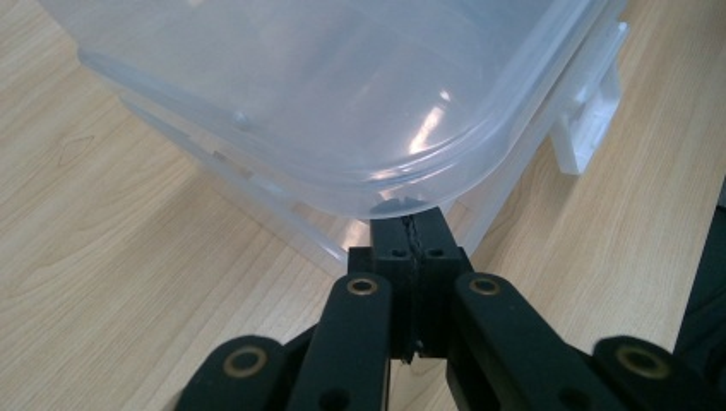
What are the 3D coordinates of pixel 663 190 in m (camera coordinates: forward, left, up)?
(0.264, -0.215, 0.011)

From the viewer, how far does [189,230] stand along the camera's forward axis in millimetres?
249

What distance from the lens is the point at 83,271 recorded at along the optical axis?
0.237 metres

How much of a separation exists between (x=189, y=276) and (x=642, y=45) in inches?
15.91

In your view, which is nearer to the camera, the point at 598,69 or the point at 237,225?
the point at 598,69

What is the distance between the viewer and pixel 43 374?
21.3cm

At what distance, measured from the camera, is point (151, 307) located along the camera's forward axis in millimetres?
229

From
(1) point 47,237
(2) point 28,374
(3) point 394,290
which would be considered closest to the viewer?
(3) point 394,290

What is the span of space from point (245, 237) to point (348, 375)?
210 mm

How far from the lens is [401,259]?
3.22 inches

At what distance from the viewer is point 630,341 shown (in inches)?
2.32

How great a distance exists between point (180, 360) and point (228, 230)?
0.272ft

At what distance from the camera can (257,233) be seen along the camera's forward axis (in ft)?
0.817

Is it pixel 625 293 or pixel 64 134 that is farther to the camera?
pixel 64 134

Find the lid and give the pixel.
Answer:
[300,88]

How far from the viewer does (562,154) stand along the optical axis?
8.33 inches

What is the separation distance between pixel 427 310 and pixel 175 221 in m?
0.220

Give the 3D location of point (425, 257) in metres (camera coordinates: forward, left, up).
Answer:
(0.081, -0.013, -0.011)
